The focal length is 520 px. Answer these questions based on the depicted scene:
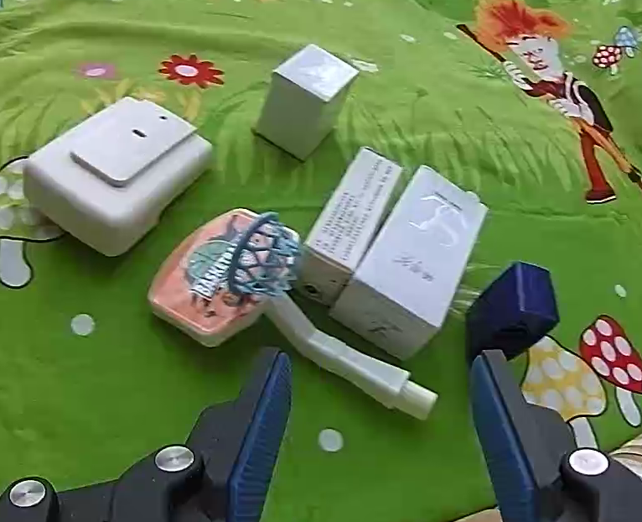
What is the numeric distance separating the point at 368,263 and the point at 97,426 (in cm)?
12.7

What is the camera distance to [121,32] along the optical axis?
29.6cm

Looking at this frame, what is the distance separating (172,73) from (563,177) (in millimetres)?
283

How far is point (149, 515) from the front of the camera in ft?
0.223

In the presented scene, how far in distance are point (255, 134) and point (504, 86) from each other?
236 mm

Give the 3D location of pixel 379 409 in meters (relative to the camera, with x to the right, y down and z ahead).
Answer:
(0.024, 0.064, 0.217)

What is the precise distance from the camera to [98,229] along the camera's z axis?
19.8 centimetres

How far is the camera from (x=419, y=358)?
237 mm

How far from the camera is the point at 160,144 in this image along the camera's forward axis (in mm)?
233

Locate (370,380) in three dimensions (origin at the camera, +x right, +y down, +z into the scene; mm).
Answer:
(20, 49, 207)

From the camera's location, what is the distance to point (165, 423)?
18.7 centimetres

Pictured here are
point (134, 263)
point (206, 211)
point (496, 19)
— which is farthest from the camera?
point (496, 19)

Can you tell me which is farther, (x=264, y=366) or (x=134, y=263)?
(x=134, y=263)

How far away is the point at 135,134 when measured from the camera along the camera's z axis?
230mm

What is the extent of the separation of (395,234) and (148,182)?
0.111m

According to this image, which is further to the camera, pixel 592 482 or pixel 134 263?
pixel 134 263

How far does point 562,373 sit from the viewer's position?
0.256 meters

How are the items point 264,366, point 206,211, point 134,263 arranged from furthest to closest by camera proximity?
point 206,211 → point 134,263 → point 264,366

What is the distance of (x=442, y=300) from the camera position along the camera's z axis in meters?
0.213

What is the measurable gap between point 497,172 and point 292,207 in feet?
0.496

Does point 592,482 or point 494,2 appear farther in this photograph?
point 494,2

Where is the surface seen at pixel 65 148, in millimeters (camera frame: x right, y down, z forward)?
(-116, -48, 209)

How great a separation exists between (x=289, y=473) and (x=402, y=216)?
122 mm
